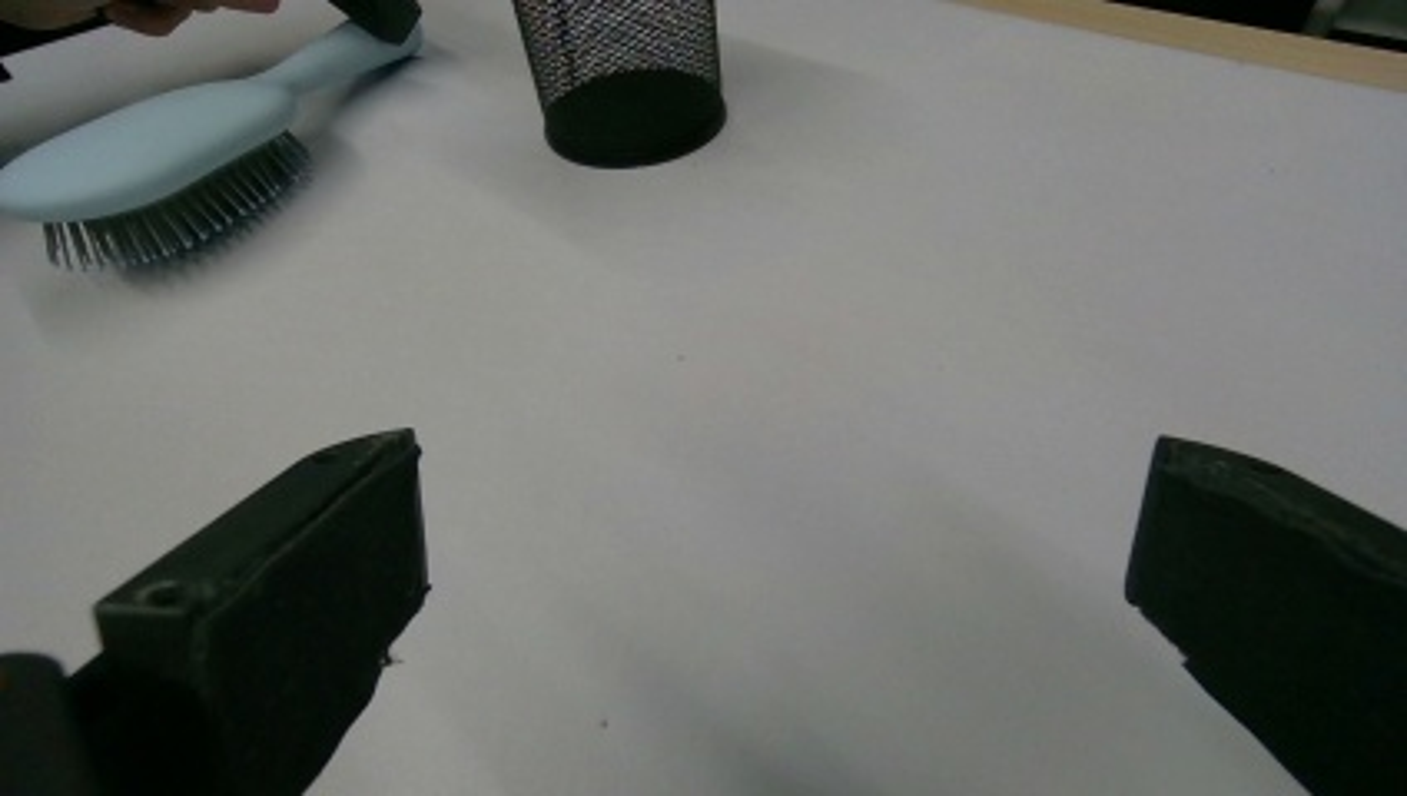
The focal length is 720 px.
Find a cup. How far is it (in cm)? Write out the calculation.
Pixel: (622, 54)
Endpoints: (535, 84), (718, 84)
Apparent size = 718 - 535 = 183 px
Real size ≈ 7.8 cm
Distance from the camera = focal length × real size / apparent size = 720 × 7.8 / 183 = 30.7 cm
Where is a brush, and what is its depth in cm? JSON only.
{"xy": [154, 184], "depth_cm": 26.4}
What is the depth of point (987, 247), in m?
0.245
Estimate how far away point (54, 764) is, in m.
0.045
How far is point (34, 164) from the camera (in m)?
0.270
